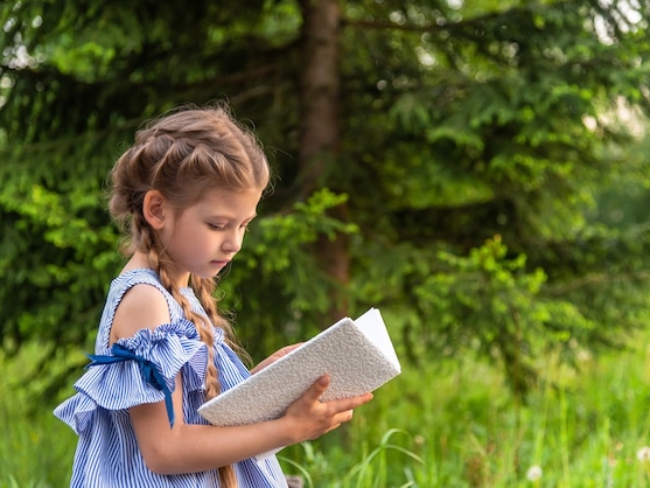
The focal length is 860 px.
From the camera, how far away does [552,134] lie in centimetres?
341

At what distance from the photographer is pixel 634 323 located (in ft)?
13.4

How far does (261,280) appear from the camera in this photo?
3.95 metres

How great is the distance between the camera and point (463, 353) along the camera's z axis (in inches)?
164

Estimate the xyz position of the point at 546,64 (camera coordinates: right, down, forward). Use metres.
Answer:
(0.91, -0.73, 3.51)

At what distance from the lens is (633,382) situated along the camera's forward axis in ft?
14.6

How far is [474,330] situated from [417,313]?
0.53 meters

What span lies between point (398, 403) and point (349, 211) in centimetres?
120

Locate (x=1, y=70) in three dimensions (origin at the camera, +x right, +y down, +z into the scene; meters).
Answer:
(-1.29, -0.69, 3.46)

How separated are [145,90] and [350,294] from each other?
4.45 ft

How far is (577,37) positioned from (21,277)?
2488 millimetres

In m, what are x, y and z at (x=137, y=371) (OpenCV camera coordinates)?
(-0.35, 0.24, 1.61)

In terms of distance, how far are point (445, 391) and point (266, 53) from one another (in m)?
2.25

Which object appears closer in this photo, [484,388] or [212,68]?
[212,68]

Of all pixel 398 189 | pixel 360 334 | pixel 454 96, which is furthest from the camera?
pixel 398 189

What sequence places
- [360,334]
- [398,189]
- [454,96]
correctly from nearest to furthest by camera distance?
1. [360,334]
2. [454,96]
3. [398,189]

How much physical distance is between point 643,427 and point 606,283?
2.29 ft

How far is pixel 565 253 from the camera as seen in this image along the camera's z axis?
164 inches

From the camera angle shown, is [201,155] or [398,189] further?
[398,189]

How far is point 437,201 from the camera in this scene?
4.84 metres

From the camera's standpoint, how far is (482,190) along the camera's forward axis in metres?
4.30

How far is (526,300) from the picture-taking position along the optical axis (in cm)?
342

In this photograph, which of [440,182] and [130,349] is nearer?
[130,349]
